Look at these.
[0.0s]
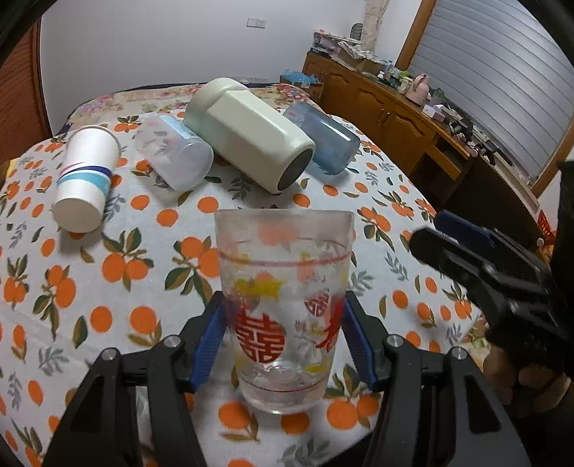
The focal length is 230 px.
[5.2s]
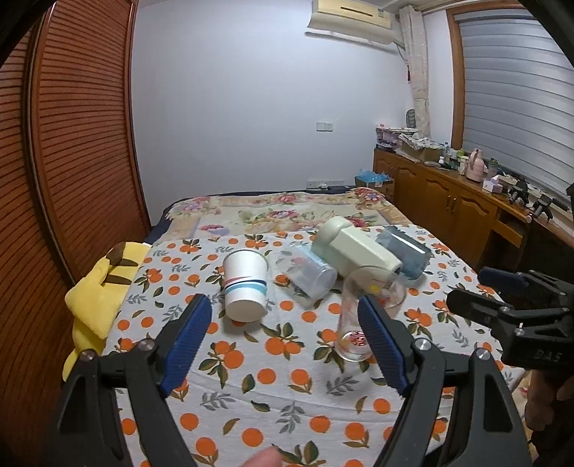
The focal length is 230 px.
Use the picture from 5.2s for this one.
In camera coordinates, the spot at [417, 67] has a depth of 61.7 inches.
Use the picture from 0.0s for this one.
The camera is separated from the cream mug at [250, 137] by 7.8 inches.
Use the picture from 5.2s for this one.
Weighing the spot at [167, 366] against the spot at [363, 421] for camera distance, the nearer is the spot at [167, 366].
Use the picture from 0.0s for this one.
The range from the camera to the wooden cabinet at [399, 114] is 48.4 inches.
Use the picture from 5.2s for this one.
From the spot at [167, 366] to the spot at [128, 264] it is 23.8 inches.
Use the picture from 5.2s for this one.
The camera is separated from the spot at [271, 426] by 6.6 inches.
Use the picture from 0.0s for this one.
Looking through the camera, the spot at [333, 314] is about 3.5 inches away.
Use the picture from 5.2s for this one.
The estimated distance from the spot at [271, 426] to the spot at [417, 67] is 105.1 inches.
